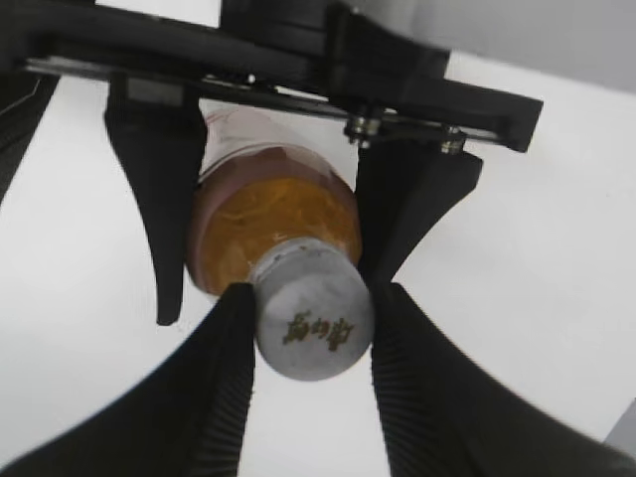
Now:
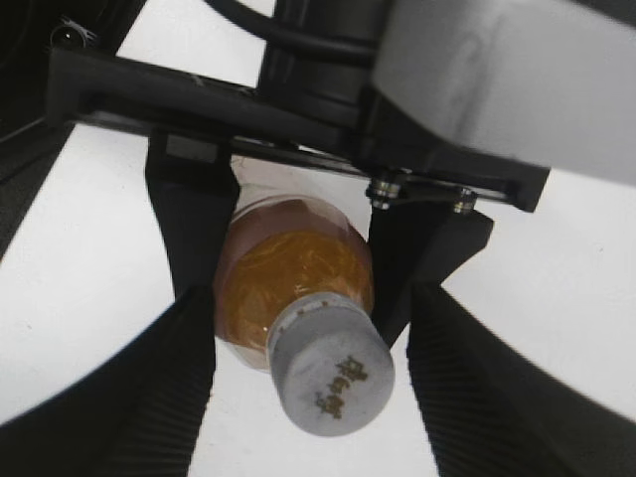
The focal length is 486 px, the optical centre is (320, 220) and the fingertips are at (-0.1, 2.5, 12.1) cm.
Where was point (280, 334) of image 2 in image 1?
[257, 280]
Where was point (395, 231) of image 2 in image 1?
[378, 178]
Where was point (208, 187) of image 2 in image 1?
[173, 129]
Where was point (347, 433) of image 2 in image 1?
[328, 377]
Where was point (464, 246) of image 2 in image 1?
[453, 188]
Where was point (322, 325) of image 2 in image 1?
[298, 268]
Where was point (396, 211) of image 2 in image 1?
[378, 152]
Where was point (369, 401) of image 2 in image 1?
[349, 346]
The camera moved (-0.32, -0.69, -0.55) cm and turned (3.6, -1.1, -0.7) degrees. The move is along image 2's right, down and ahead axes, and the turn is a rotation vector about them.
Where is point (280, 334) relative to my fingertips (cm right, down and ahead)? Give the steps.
Same point in image 1: (257, 280)
Lens distortion: small
With the camera's turn undone = (257, 280) rotated by (-3.6, 1.1, 0.7) degrees = (265, 310)
Parallax in y = 310 - 334 = -24 px
Pixels from centre = 310 - 220 = 90 px
Depth = (focal length × move down - pixels from centre × move ahead) / parallax = (486 × (-0.69) - 90 × (-0.55)) / (-24) = (-335.34 - (-49.5)) / (-24) = -285.84 / (-24) = 11.9 cm
Right of the camera = (x - centre x) × depth / focal length = (280 - 320) × 11.9 / 486 = -1.0 cm
Down from the camera = (y - centre y) × depth / focal length = (334 - 220) × 11.9 / 486 = 2.8 cm
From the fingertips = (right, down, depth) - fingertips = (-1.0, 2.8, 11.9) - (-0.1, 2.5, 12.1) = (-0.9, 0.3, -0.2) cm
If I closed now, would that point be between the fingertips? yes
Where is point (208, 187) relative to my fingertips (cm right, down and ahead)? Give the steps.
Same point in image 1: (173, 129)
Lens distortion: small
With the camera's turn undone = (173, 129) rotated by (-3.6, 1.1, 0.7) degrees = (185, 159)
Parallax in y = 159 - 187 = -28 px
Pixels from centre = 159 - 220 = -61 px
Depth = (focal length × move down - pixels from centre × move ahead) / parallax = (486 × (-0.69) - (-61) × (-0.55)) / (-28) = (-335.34 - 33.55) / (-28) = -368.89 / (-28) = 13.2 cm
Right of the camera = (x - centre x) × depth / focal length = (208 - 320) × 13.2 / 486 = -3.0 cm
Down from the camera = (y - centre y) × depth / focal length = (187 - 220) × 13.2 / 486 = -0.9 cm
From the fingertips = (right, down, depth) - fingertips = (-3.0, -0.9, 13.2) - (-0.1, 2.5, 12.1) = (-2.9, -3.4, 1.1) cm
If I closed now, would that point be between the fingertips? no
